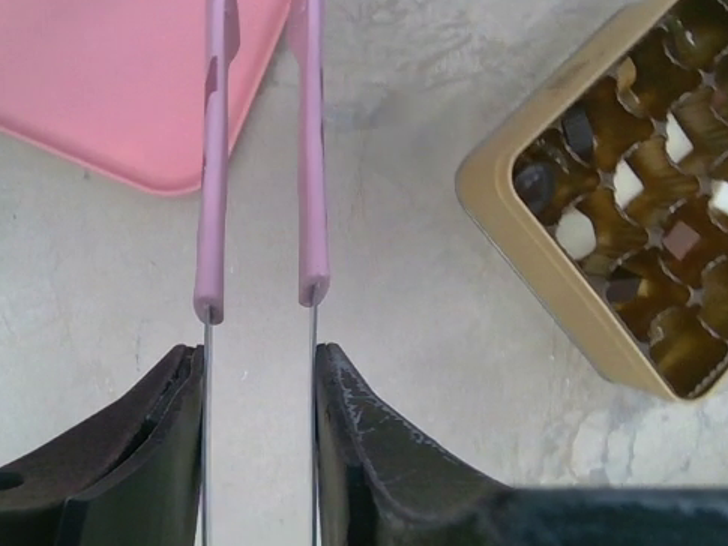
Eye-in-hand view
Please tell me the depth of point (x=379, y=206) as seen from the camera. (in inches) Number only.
14.6
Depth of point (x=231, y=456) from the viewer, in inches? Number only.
13.9
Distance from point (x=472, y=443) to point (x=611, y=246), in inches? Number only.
5.5
